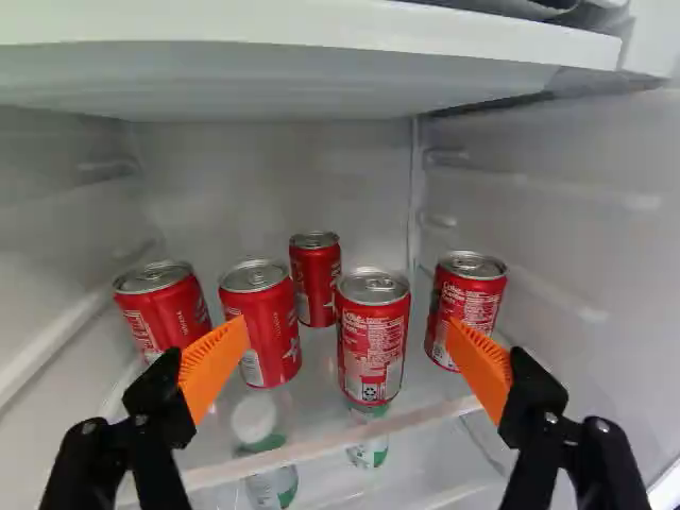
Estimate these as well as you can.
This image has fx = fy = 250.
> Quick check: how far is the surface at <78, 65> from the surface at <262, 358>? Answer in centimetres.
19.4 centimetres
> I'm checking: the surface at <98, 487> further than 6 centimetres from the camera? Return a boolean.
true
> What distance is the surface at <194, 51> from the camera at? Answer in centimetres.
9.0 centimetres
